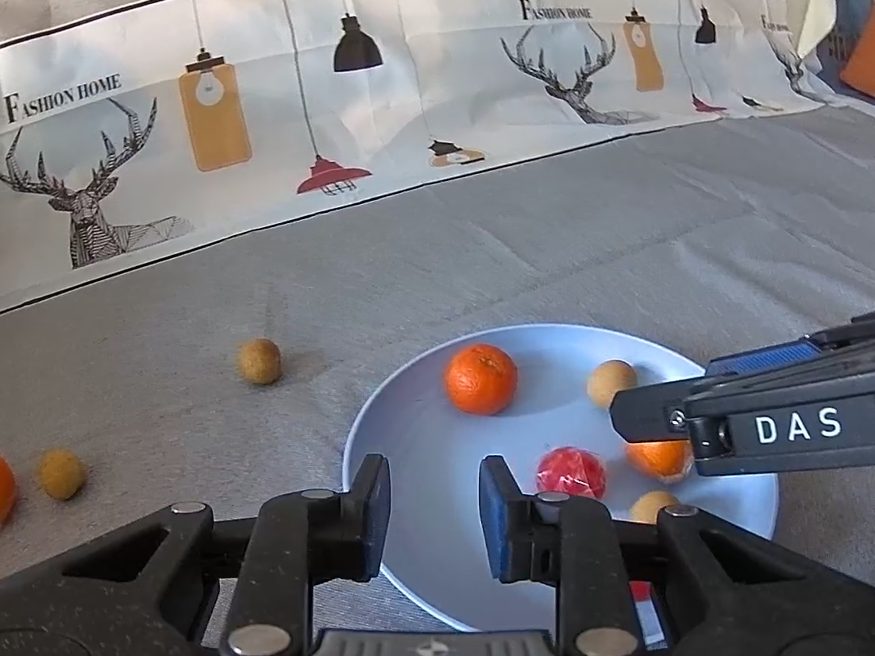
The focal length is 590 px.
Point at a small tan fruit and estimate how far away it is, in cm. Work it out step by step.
Position in the image: (601, 379)
Opposite edges: (590, 397), (630, 365)
Apparent size = √((630 - 590)² + (397 - 365)²) = 51 px
True size ≈ 2.7 cm
Depth = focal length × true size / apparent size = 590 × 2.7 / 51 = 31.2 cm
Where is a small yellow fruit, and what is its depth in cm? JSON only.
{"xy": [63, 472], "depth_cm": 25.9}
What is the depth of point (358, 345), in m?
0.375
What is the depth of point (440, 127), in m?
0.669
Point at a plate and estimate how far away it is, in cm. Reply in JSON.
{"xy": [433, 447], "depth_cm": 29.1}
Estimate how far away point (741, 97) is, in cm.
89.1
